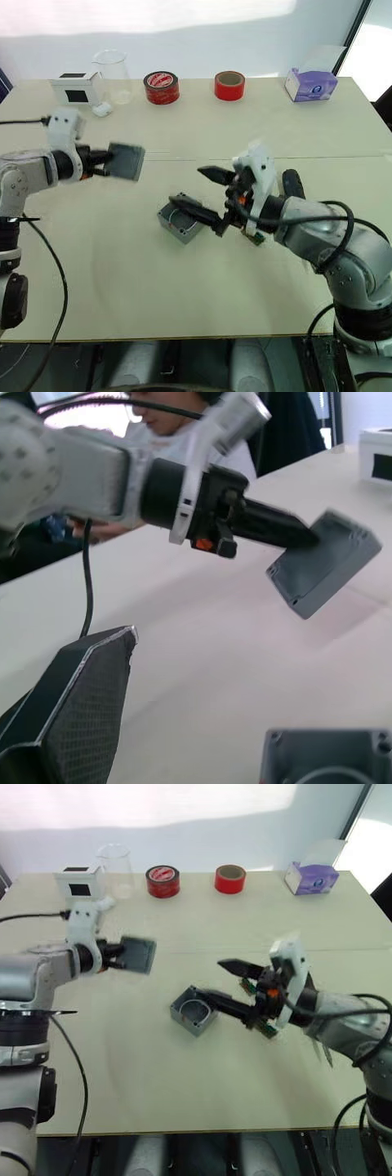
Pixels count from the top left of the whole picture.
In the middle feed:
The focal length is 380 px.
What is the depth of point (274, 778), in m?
0.206
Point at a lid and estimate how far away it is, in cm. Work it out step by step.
Pixel: (323, 562)
Endpoints: (284, 599), (359, 524)
Size in pixels = √((359 - 284)² + (599 - 524)²) = 106 px
Actual size ≈ 8.3 cm
Depth = focal length · actual size / size in pixels = 380 · 8.3 / 106 = 29.8 cm
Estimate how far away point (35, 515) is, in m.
0.253
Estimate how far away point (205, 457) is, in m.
0.261
